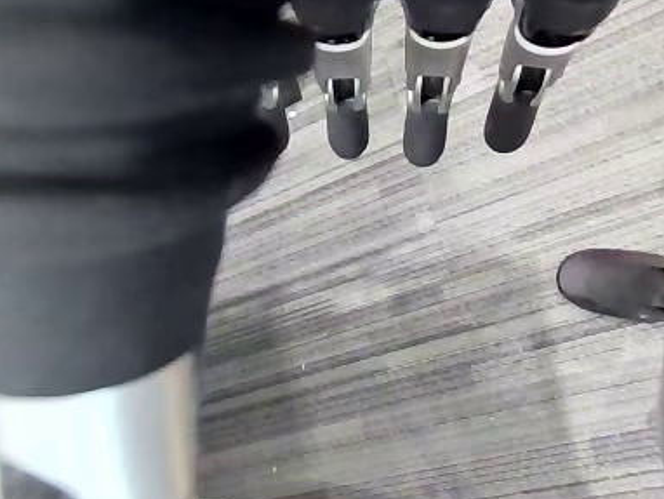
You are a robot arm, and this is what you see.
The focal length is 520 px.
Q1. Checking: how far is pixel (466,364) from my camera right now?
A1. Roughly 61.5 centimetres from the viewpoint.

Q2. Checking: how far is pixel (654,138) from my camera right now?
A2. Roughly 55.9 centimetres from the viewpoint.

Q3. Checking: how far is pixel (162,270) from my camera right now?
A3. Roughly 6.3 centimetres from the viewpoint.

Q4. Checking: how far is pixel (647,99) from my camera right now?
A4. Roughly 56.5 centimetres from the viewpoint.

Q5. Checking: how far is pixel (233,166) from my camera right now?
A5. Roughly 6.1 centimetres from the viewpoint.

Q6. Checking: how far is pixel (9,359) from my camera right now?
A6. Roughly 6.4 centimetres from the viewpoint.

